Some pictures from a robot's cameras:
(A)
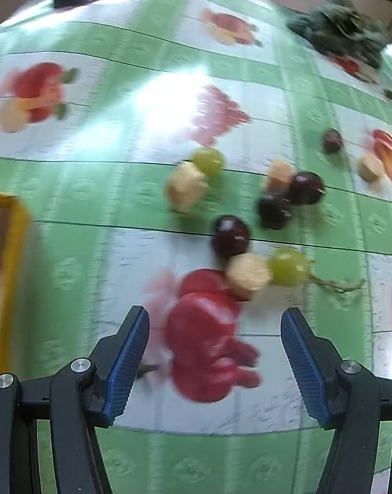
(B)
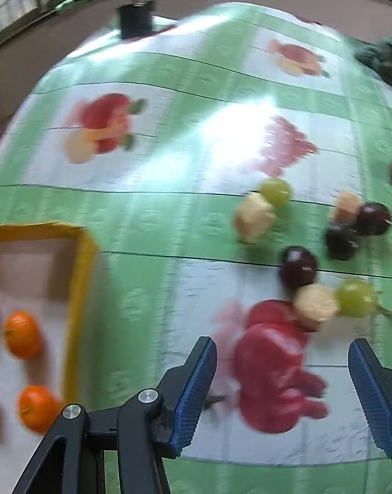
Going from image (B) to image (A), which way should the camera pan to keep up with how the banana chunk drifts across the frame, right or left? Left
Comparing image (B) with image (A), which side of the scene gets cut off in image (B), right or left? Right
